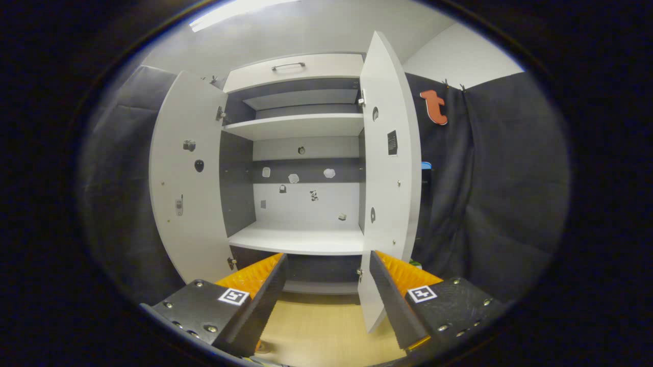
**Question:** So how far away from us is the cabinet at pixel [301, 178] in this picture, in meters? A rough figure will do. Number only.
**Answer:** 0.74

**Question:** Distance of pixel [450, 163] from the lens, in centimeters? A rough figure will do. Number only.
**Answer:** 79

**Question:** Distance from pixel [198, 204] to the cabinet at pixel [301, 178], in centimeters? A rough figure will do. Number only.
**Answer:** 47

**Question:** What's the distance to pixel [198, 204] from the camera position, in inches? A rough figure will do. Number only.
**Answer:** 13

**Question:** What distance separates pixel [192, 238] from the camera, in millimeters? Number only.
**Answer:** 299

